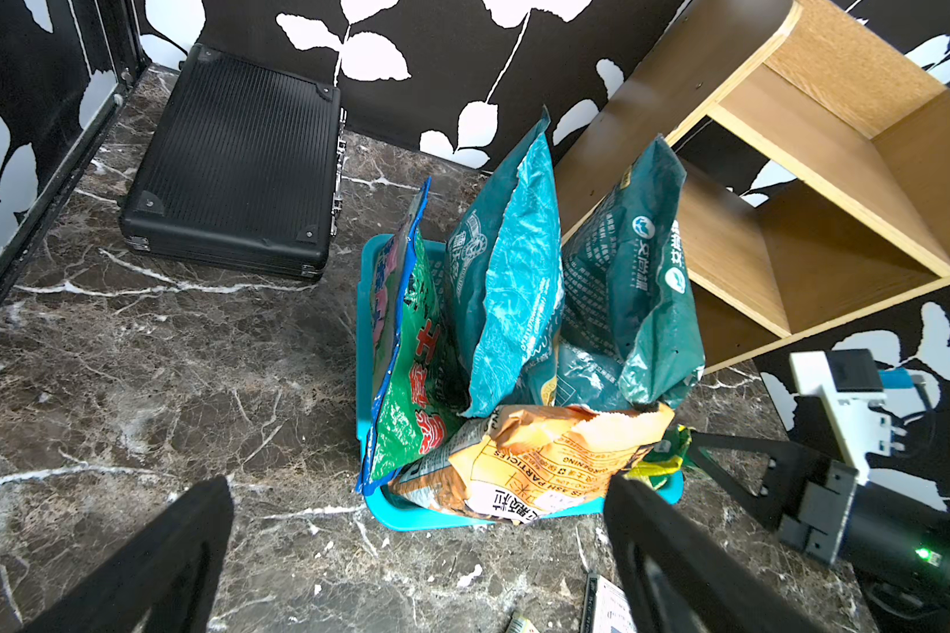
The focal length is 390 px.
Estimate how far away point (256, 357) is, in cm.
40.8
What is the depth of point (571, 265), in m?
0.35
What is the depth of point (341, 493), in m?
0.38
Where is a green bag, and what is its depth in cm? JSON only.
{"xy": [632, 346], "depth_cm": 25.6}
